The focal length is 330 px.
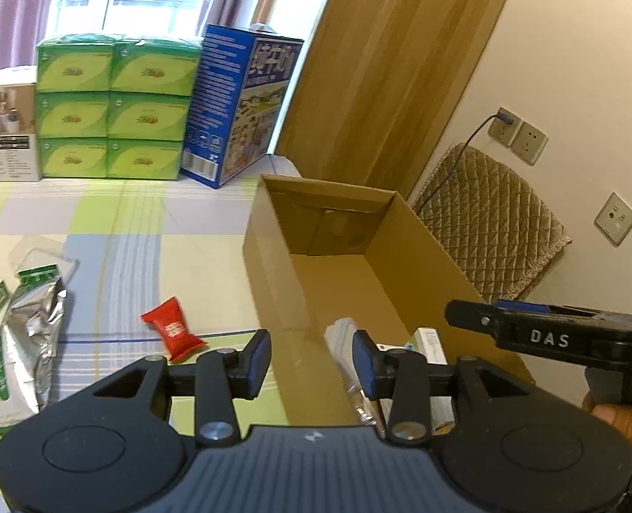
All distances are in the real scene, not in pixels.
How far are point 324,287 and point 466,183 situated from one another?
548mm

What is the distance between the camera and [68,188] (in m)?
0.427

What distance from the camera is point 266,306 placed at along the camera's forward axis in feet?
1.172

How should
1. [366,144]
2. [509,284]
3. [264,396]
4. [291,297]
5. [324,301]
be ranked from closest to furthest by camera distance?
[291,297] → [264,396] → [324,301] → [509,284] → [366,144]

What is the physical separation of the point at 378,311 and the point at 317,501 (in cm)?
43.7

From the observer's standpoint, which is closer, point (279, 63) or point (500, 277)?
point (279, 63)

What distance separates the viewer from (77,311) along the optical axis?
0.299 m

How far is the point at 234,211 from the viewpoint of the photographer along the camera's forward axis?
53.1 centimetres

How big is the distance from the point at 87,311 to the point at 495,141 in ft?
3.083

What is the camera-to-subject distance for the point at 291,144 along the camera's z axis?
73.6 centimetres

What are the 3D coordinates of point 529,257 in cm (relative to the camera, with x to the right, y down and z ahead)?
(47.9, 0.1, 62.9)

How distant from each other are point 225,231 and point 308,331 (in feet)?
0.932

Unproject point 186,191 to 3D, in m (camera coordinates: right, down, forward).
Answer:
(-0.222, -0.112, 0.529)

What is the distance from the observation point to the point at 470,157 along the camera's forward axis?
2.543 ft

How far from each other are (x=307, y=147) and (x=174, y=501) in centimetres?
77.9

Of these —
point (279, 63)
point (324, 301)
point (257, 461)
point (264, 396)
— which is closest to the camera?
point (257, 461)

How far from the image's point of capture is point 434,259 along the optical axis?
0.409 meters

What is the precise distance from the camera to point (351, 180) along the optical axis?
89.1 centimetres

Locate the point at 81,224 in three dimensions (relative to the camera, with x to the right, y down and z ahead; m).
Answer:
(-0.339, -0.047, 0.388)

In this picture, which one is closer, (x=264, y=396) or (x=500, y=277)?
(x=264, y=396)

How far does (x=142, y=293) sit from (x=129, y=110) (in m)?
0.286

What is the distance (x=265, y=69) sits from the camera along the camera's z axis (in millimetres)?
488

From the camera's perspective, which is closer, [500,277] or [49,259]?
[49,259]
